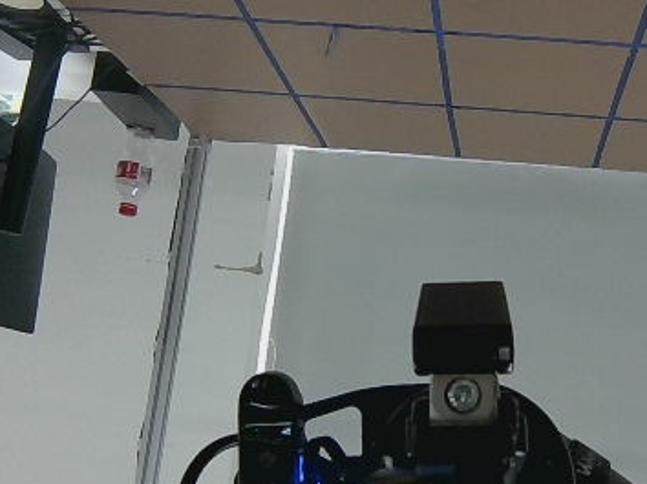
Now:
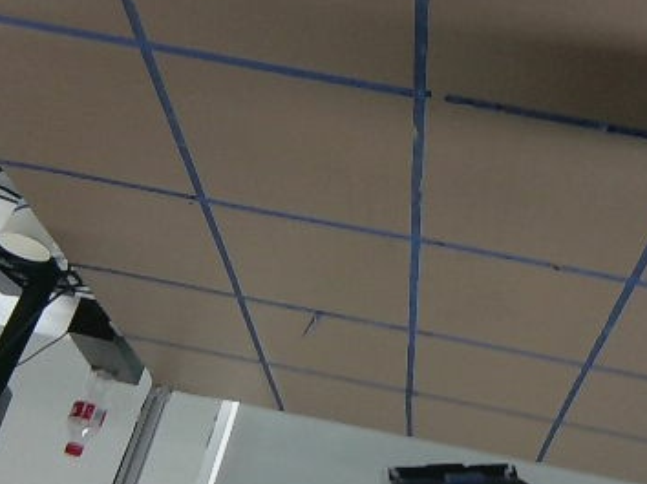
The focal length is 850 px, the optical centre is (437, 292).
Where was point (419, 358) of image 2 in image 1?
[453, 65]
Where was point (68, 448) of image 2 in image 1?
[122, 209]
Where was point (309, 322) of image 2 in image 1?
[328, 39]
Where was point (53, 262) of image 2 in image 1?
[53, 12]
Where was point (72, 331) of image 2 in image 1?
[95, 89]
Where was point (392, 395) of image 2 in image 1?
[432, 113]
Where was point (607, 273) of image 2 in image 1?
out of view
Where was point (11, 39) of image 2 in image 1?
out of view
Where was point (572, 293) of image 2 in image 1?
out of view
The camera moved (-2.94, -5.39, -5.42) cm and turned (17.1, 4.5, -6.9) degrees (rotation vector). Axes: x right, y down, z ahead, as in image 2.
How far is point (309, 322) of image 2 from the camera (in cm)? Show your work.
In image 1: (328, 39)
Lens distortion: small
Corrected for the turn = (328, 39) rotated by (-17.1, -4.5, 6.9) degrees = (281, 283)
Shift in y = 283 - 322 = -39 px
Pixels from centre = 283 - 292 = -9 px
Depth = (focal length * move down - pixels from centre * move ahead) / shift = (850 * (-5.39) - (-9) * (-5.42)) / (-39) = (-4581.5 - 48.78) / (-39) = -4630.28 / (-39) = 118.7 cm
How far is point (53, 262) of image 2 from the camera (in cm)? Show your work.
In image 1: (53, 12)
Lens distortion: small
Corrected for the turn = (53, 12) rotated by (-17.1, -4.5, 6.9) degrees = (16, 223)
Shift in y = 223 - 262 = -39 px
Pixels from centre = 223 - 292 = -69 px
Depth = (focal length * move down - pixels from centre * move ahead) / shift = (850 * (-5.39) - (-69) * (-5.42)) / (-39) = (-4581.5 - 373.98) / (-39) = -4955.48 / (-39) = 127.1 cm
